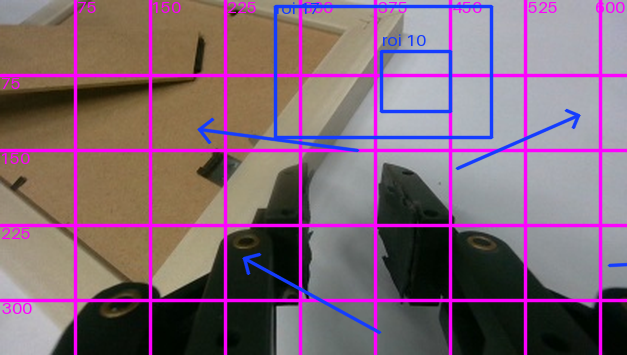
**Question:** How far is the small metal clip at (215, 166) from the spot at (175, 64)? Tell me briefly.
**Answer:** Just about 73 mm.

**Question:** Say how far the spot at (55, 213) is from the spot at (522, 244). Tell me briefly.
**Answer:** 196 mm or so.

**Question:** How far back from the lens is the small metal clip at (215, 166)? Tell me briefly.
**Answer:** 143 mm.

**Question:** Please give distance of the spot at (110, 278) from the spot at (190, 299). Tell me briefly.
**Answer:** About 57 mm, straight-line.

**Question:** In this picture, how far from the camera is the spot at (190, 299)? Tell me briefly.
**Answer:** Somewhere near 64 mm.

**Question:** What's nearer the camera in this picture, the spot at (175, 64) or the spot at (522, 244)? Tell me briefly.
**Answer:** The spot at (522, 244) is nearer the lens.

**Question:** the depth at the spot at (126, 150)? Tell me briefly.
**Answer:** The depth is 157 mm.

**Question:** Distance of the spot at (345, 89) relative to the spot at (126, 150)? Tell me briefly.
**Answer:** About 110 mm, straight-line.

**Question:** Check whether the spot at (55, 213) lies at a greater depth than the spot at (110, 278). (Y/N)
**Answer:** Y

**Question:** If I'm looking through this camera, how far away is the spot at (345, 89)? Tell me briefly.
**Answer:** About 147 mm from the camera.

